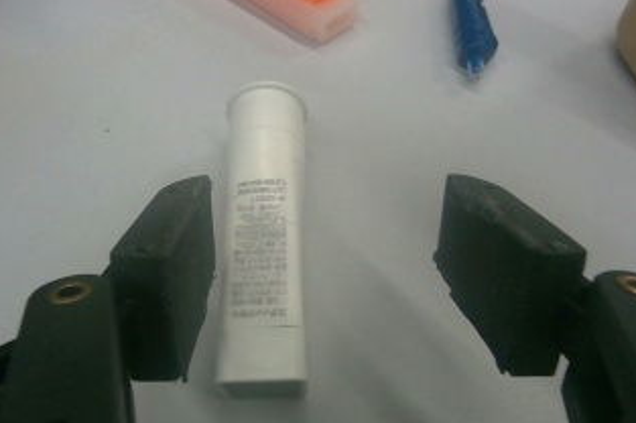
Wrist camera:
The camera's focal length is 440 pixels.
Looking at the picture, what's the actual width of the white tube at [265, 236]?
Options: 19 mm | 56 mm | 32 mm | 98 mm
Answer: 19 mm
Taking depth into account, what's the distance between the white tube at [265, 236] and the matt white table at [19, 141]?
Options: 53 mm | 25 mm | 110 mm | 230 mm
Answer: 110 mm
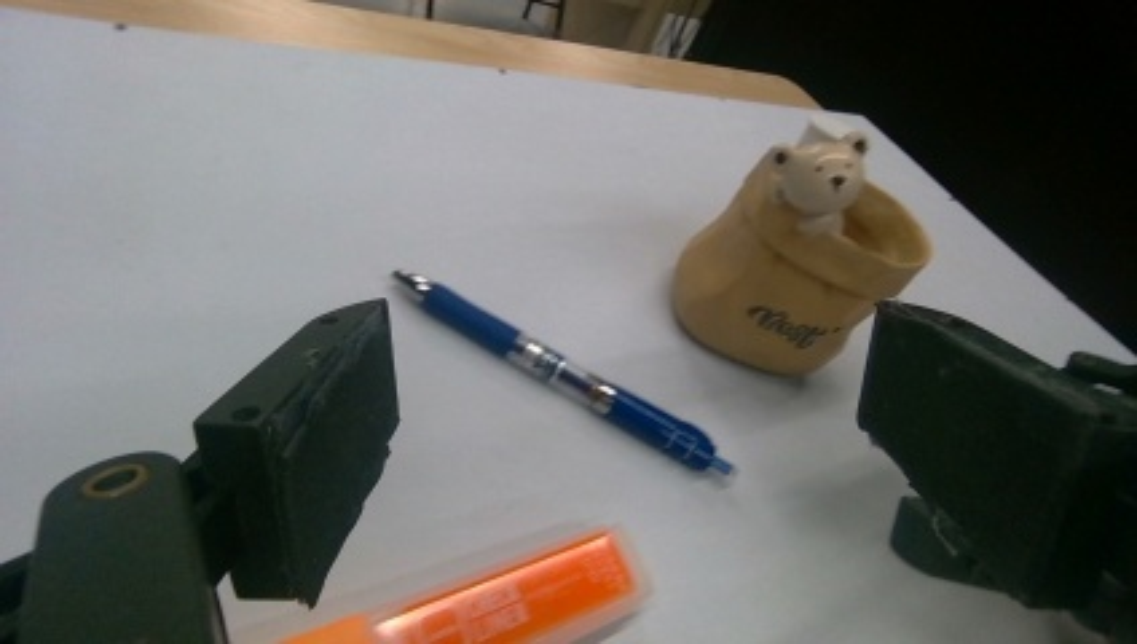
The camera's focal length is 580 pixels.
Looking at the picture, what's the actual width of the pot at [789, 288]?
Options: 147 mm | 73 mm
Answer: 73 mm
